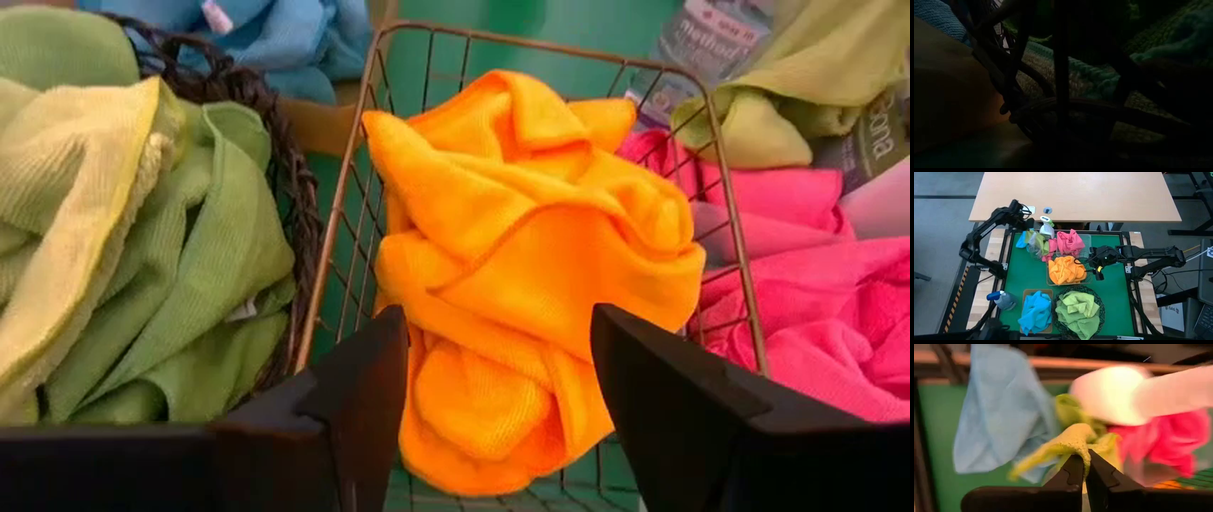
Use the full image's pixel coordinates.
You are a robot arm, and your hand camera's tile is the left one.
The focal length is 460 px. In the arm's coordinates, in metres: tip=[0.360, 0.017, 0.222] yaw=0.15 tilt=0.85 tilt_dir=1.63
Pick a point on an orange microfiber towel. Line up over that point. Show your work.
Orange microfiber towel: at (526, 256)
Going straight down, the gripper lands at: (441, 423)
Offset right in the image ≈ 0.035 m
Offset up in the image ≈ 0.069 m
Image right, in the arm's axes = (cos(yaw), sin(yaw)) = (cos(0.15), sin(0.15)) = (0.989, 0.149)
Image up, in the arm's axes = (-sin(yaw), cos(yaw)) = (-0.149, 0.989)
Move = offset right * image right + offset up * image up = 0.035 * (0.989, 0.149) + 0.069 * (-0.149, 0.989) = (0.024, 0.073) m
Goal = tip + move = (0.360, 0.017) + (0.024, 0.073) = (0.384, 0.090) m
Distance to move = sqrt(0.024^2 + 0.073^2) = 0.077 m
Lined up before moving (within 0.02 m)? 0.077 >= 0.02, so no
